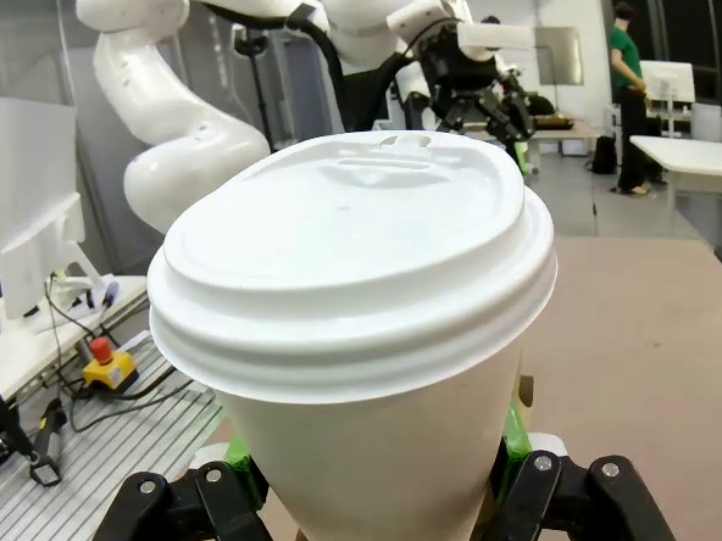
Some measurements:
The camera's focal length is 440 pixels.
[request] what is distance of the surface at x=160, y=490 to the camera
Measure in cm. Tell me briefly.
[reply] Its depth is about 8.4 cm.
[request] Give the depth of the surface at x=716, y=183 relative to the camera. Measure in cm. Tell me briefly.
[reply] It's 105.6 cm away.
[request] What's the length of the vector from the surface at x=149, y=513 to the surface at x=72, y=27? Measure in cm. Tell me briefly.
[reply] Estimated: 393.4 cm.
